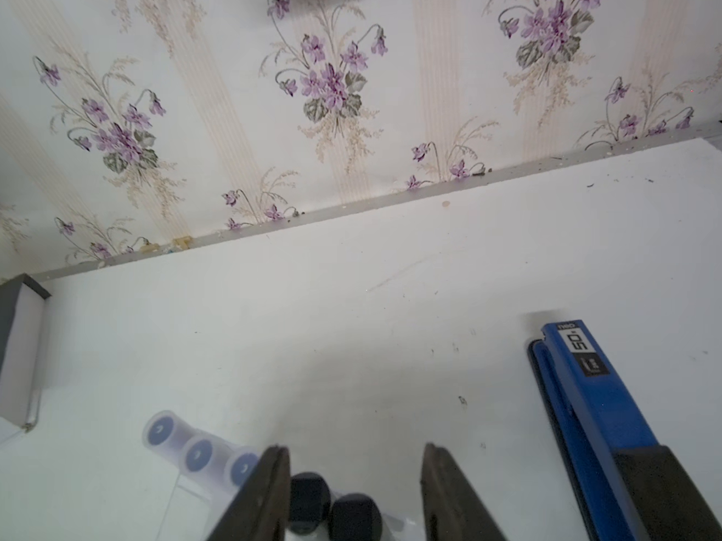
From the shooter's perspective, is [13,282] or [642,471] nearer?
[642,471]

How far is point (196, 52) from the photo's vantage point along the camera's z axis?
1.119 feet

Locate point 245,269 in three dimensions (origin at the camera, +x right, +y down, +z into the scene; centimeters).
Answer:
(-12.4, -0.1, 39.0)

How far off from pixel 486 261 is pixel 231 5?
12.35 inches

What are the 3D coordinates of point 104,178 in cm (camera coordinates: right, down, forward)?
(-29.9, -10.1, 41.5)

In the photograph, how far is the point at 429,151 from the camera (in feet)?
1.40

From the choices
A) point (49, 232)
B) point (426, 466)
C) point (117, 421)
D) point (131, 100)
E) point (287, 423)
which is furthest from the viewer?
point (49, 232)

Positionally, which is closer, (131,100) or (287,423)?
(287,423)

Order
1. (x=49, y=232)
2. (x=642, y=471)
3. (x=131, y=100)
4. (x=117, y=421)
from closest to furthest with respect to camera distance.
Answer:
(x=642, y=471), (x=117, y=421), (x=131, y=100), (x=49, y=232)

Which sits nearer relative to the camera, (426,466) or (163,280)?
(426,466)

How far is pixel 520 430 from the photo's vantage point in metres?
0.24

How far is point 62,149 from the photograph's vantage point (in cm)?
39.0

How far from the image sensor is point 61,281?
44.0cm

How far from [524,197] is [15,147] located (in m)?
0.55

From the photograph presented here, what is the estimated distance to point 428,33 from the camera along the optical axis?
1.141 feet

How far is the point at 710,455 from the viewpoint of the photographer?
0.22 m

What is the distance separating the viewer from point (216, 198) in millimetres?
443

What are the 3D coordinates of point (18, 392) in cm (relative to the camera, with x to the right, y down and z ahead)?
(-30.2, 10.0, 31.8)

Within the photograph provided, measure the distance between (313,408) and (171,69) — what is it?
326 millimetres

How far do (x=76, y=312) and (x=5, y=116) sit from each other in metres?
0.20

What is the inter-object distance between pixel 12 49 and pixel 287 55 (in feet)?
0.84

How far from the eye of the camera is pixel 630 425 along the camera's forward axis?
0.627 feet

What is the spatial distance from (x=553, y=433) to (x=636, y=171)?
0.27m
